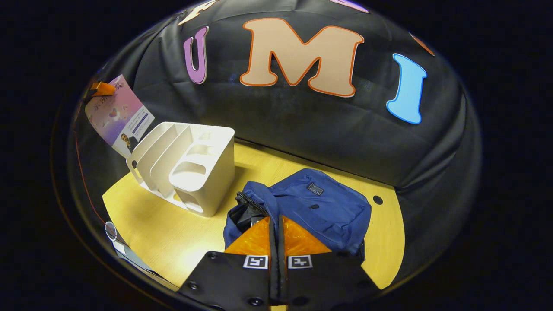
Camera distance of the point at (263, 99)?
Approx. 43.5 centimeters.
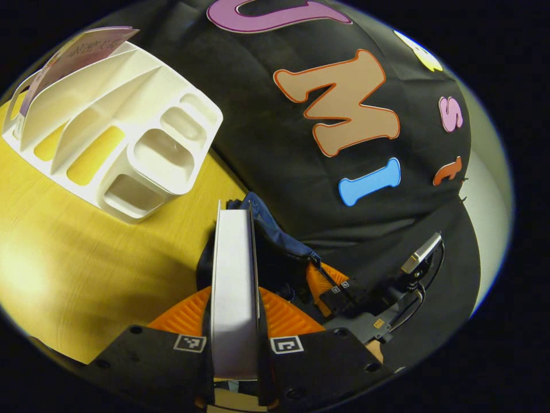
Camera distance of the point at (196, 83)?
Approx. 33.7 centimeters.
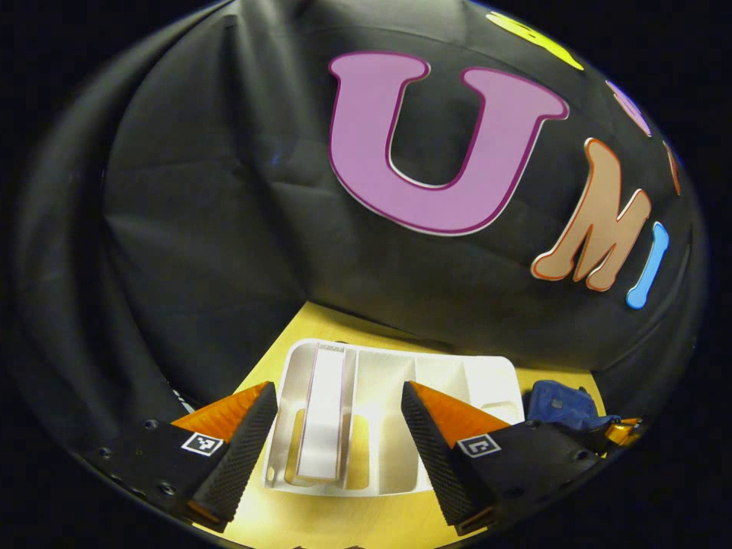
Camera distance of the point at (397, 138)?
Approx. 27.8 centimeters.
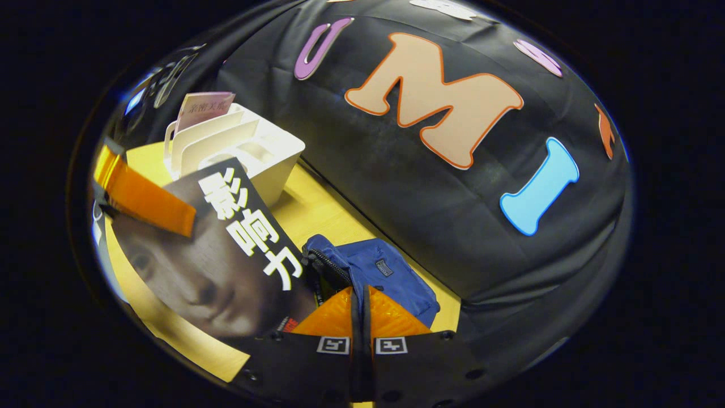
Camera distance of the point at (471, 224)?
Approx. 43.9 centimeters.
